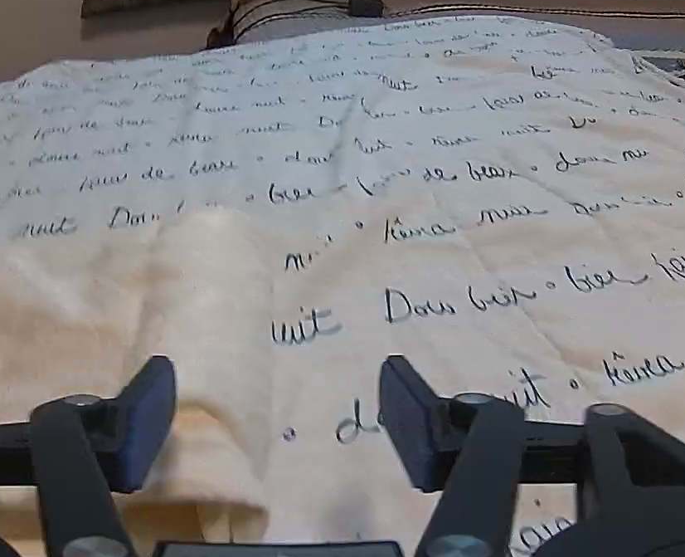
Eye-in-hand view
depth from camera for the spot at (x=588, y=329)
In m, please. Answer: Looks like 0.282 meters.
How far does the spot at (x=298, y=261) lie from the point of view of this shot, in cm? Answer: Its depth is about 33.5 centimeters.
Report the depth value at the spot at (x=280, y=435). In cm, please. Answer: That's 23.5 centimeters.
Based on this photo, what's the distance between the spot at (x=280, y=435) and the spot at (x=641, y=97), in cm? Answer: Best guess: 50.8 centimeters.
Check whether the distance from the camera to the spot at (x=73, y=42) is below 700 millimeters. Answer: No.
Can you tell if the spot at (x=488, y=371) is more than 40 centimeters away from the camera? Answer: No.
